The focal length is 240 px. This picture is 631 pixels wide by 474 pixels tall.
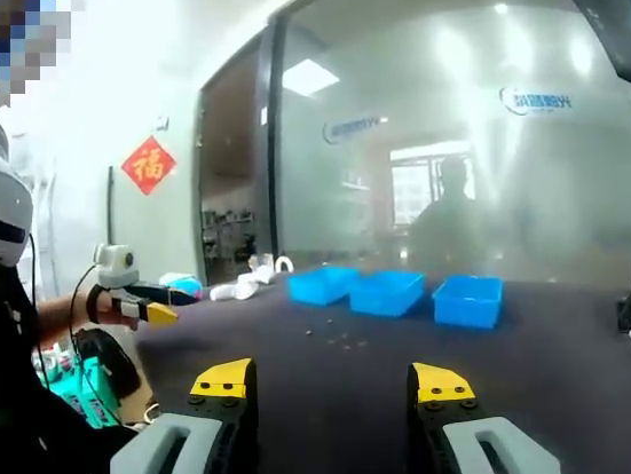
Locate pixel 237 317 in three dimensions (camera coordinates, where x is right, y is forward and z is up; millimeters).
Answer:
(-162, 462, -163)

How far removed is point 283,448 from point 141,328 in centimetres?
42.0

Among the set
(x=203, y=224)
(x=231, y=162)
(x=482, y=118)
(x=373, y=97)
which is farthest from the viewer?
(x=203, y=224)

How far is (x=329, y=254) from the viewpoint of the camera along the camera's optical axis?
0.904 metres

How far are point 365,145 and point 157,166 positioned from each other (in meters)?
1.513

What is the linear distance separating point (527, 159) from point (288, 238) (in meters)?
0.932

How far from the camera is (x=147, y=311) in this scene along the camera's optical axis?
26.6 centimetres

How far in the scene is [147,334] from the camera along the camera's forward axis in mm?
352

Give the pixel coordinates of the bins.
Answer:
(387, 291)

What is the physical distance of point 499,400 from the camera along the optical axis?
13.9 centimetres

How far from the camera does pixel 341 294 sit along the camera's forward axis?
560 mm

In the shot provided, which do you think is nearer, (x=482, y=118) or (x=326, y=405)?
(x=326, y=405)

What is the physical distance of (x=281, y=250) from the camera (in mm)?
1072

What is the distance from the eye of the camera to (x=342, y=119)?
81.2cm

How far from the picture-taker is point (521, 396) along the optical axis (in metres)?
0.129

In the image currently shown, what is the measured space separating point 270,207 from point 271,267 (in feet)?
1.002

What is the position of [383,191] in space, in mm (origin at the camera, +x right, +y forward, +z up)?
(212, 740, 145)
